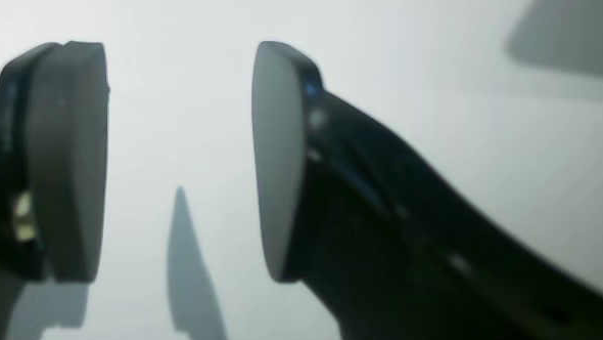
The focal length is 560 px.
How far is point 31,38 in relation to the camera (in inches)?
7.15

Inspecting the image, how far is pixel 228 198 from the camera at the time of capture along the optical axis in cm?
21.3

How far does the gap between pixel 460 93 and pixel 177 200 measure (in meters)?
0.142

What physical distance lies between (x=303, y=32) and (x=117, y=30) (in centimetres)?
7.8

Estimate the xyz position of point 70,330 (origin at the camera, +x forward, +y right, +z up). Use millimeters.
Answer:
(184, -78, -54)

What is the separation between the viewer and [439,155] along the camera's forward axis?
0.261 meters

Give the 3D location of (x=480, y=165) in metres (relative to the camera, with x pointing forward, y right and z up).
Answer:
(0.271, 0.079, 0.003)

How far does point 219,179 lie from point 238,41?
0.182ft

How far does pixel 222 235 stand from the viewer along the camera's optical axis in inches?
8.32

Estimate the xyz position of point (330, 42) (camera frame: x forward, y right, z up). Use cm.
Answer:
(24.0, 1.2, 5.4)

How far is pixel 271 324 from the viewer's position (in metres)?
0.218

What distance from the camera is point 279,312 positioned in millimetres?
220

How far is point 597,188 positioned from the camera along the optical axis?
0.993ft

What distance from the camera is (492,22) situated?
0.921ft

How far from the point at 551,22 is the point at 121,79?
0.220m

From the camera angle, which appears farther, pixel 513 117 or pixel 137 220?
pixel 513 117

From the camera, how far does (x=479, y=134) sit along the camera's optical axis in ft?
0.892

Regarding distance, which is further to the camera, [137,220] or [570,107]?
[570,107]

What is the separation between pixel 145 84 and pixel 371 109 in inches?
3.87

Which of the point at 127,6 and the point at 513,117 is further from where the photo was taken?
the point at 513,117

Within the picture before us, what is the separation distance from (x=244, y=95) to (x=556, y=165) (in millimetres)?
162
